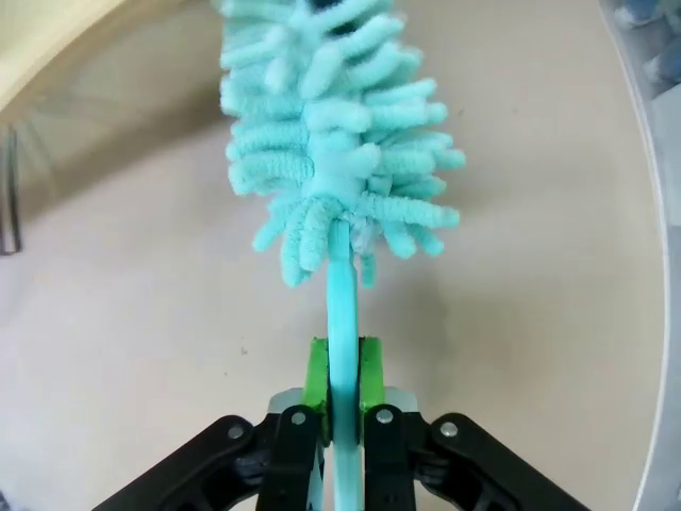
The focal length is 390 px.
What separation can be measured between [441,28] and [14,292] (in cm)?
49.8

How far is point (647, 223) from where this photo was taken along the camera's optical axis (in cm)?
19.8

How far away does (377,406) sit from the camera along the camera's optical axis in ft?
0.34

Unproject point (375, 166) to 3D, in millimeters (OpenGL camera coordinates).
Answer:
(10, 27, -106)

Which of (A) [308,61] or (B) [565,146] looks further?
(B) [565,146]

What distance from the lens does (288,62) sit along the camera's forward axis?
0.345 ft

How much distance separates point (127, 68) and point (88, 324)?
0.23 metres

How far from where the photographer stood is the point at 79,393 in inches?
12.53

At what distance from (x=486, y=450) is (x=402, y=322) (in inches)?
6.18

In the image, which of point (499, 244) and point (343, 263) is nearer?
point (343, 263)

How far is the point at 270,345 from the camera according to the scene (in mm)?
261

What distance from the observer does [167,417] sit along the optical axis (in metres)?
0.29

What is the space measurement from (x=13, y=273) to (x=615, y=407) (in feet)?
1.96

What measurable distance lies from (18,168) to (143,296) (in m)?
0.24

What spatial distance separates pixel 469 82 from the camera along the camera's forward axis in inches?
8.39

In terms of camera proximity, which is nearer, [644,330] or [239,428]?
[239,428]

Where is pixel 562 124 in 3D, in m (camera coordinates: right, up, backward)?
(0.140, 0.088, -0.203)

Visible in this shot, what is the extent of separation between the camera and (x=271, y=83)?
10.7cm

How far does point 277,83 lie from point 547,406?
0.825 ft

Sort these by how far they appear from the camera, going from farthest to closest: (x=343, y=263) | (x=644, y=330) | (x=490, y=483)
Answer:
(x=644, y=330) → (x=343, y=263) → (x=490, y=483)

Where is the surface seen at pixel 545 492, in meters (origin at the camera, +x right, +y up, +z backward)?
(0.047, -0.053, -0.069)

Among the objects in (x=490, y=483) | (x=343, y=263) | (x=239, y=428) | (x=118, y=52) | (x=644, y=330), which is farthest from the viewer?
(x=118, y=52)

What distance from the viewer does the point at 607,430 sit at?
21.6cm
